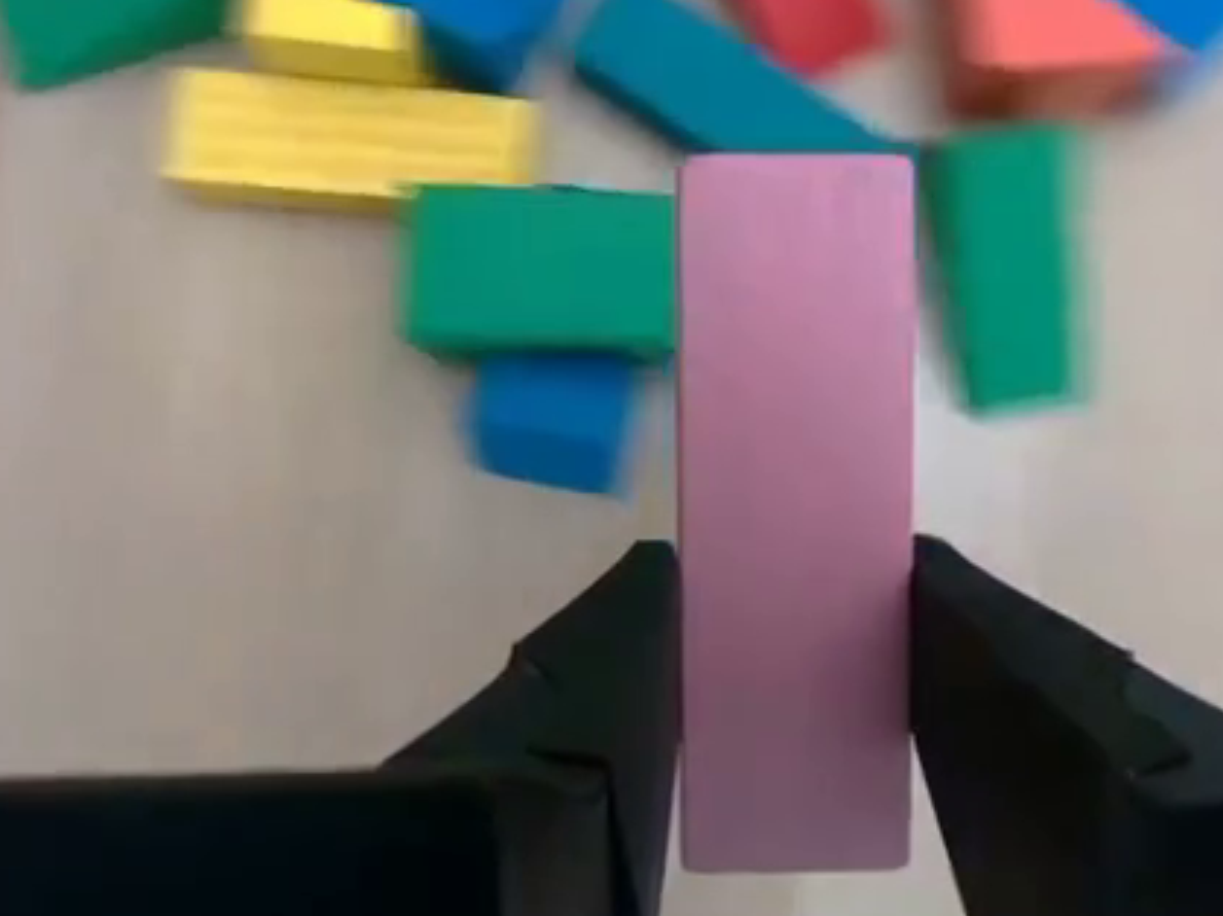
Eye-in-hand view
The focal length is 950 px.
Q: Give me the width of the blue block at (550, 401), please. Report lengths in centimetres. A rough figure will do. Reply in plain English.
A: From the image, the width of the blue block at (550, 401) is estimated at 3 centimetres.
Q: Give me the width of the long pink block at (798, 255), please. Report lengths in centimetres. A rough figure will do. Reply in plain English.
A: From the image, the width of the long pink block at (798, 255) is estimated at 2 centimetres.
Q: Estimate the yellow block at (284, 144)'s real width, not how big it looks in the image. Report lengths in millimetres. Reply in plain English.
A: The real-world width of the yellow block at (284, 144) is close to 25 millimetres.
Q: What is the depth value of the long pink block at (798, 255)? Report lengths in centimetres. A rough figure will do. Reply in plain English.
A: The long pink block at (798, 255) is at a depth of 9 centimetres.
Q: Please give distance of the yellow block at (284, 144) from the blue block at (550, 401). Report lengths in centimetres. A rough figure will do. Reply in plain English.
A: Measured point to point, the yellow block at (284, 144) and the blue block at (550, 401) are 8 centimetres apart.
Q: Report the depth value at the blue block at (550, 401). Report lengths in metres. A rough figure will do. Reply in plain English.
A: The estimated depth of the blue block at (550, 401) from the camera is 0.18 metres.
